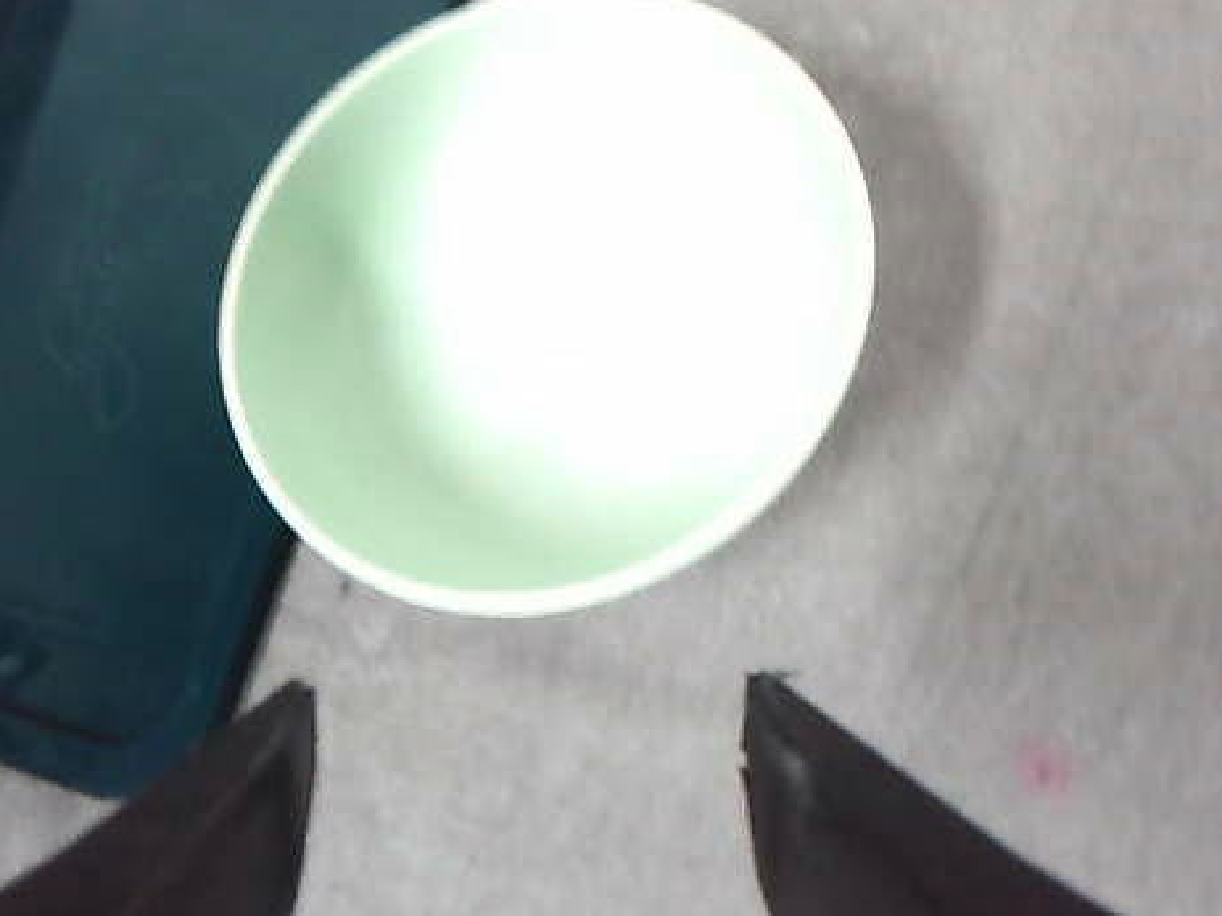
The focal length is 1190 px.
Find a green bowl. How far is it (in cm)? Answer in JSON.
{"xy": [545, 299], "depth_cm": 30.3}
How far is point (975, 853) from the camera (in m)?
0.088
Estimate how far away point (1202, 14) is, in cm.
27.2
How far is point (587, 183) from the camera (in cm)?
30.7
